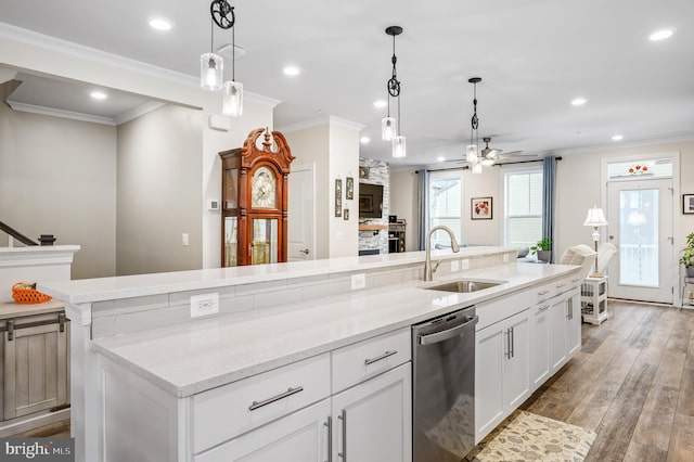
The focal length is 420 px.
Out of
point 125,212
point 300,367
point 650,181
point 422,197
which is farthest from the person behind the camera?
point 422,197

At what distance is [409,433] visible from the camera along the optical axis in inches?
69.1

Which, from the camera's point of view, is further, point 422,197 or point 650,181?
point 422,197

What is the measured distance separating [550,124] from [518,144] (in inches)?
54.9

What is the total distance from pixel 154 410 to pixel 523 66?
3.78 metres

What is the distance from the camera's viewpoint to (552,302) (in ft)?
10.4

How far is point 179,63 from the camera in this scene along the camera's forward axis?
139 inches

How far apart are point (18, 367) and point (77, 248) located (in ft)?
2.87

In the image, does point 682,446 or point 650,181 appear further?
point 650,181

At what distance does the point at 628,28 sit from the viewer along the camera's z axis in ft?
9.54

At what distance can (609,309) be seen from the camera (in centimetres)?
623

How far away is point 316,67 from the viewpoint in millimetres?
3672

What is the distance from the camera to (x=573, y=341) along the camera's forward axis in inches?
144

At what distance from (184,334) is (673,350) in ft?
15.7

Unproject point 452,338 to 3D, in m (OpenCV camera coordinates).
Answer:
(0.50, 0.51, 1.97)

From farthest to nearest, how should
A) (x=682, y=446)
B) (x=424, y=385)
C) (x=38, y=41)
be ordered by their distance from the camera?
(x=38, y=41)
(x=682, y=446)
(x=424, y=385)

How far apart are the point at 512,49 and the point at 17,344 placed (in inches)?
156

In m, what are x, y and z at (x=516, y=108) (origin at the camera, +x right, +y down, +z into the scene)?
(2.02, -1.45, 4.96)

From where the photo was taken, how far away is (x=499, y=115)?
524 centimetres

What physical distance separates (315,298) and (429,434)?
82cm

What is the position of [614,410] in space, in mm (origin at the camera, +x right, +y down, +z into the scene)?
(1838, 1234, 2867)

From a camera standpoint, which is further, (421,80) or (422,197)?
(422,197)

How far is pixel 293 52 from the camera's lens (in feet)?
11.0
